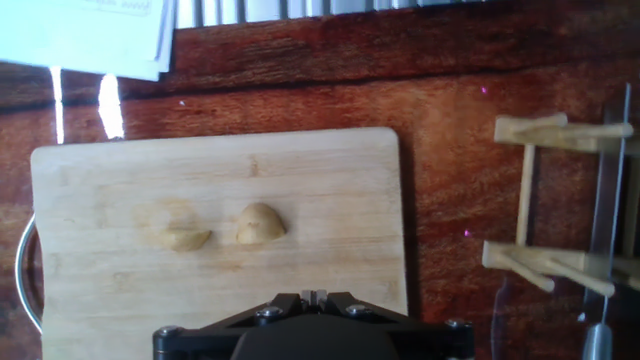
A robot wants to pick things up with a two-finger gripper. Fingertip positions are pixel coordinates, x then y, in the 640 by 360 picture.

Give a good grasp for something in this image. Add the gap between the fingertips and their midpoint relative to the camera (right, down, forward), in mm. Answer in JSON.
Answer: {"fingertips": [[262, 192], [263, 252]], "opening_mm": 52, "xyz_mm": [-53, 41, 399]}

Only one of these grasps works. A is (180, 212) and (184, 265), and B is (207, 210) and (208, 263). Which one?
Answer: A

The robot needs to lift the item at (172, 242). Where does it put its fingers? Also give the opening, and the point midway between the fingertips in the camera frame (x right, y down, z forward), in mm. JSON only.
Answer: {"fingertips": [[183, 261], [186, 217]], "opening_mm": 40, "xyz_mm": [-123, 57, 404]}

